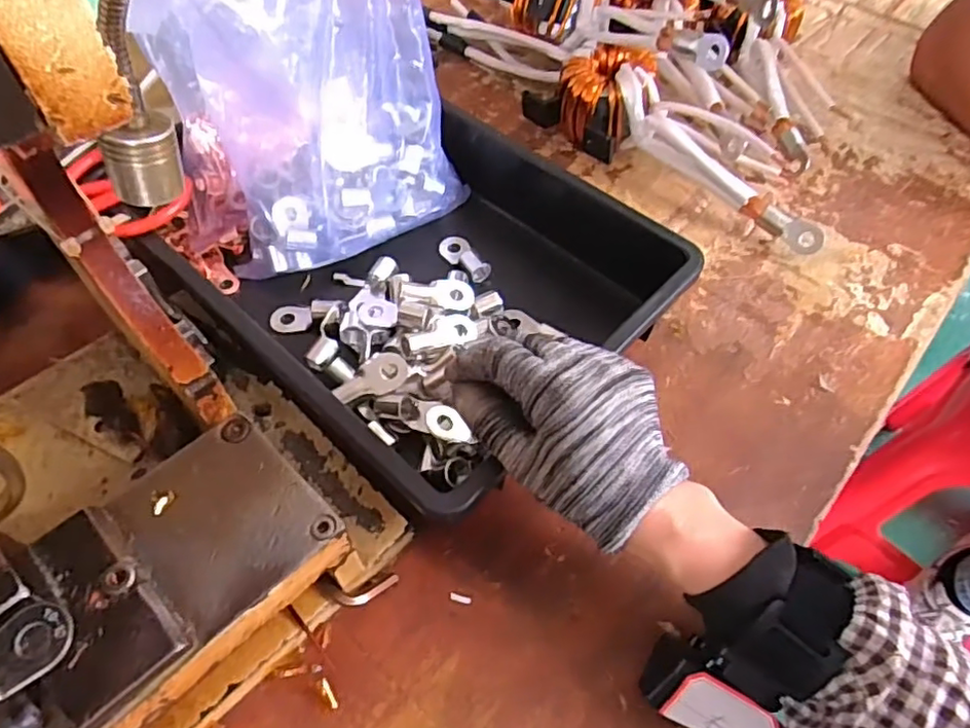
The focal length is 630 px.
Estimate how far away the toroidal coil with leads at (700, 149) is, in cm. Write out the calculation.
Endpoints: (621, 100), (824, 234)
Physical size ≈ 20.1 cm
Size in the image = sqrt((824 - 621)^2 + (234 - 100)^2) = 243 px
Distance from the camera = focal length * physical size / size in the image = 630 * 20.1 / 243 = 52.1 cm
